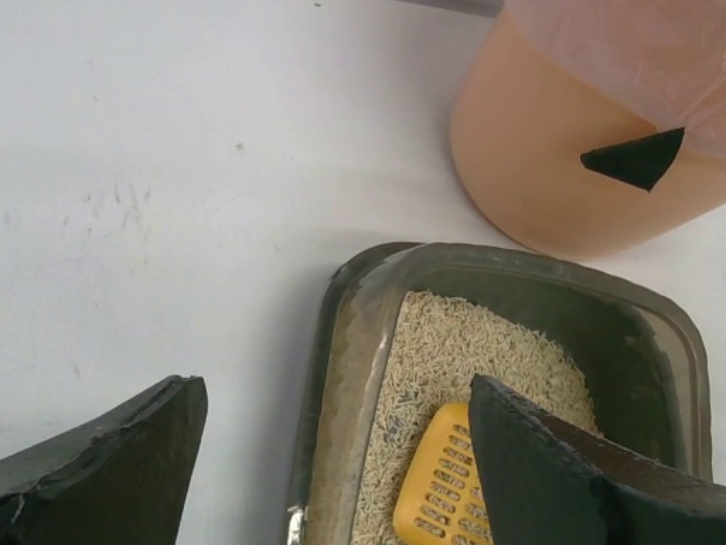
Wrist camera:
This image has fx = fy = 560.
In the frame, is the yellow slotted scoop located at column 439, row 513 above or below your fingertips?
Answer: below
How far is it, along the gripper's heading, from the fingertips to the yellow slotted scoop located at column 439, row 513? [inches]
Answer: 2.0
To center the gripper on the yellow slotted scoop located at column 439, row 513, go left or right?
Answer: right
